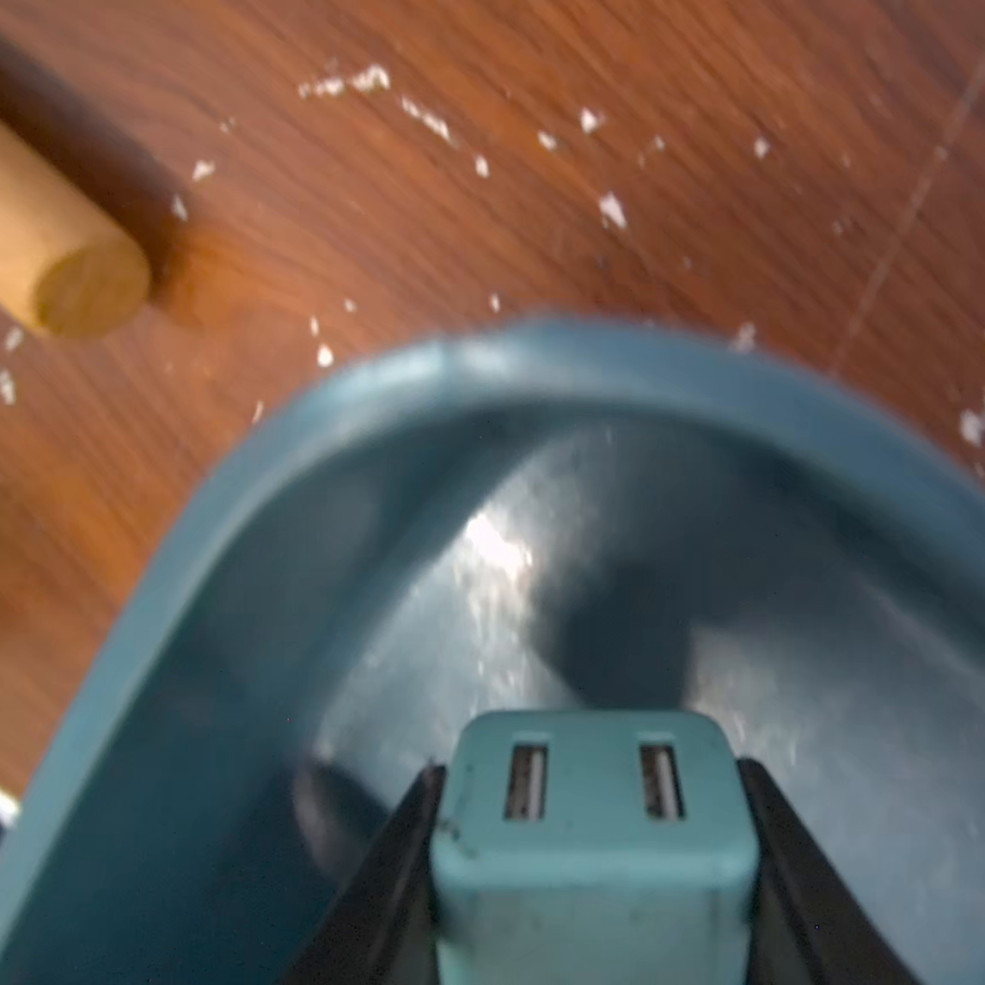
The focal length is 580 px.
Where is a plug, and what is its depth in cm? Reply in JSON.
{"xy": [595, 840], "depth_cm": 6.9}
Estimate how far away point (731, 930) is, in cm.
6.9
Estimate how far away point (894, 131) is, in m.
0.094
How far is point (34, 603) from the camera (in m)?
0.141
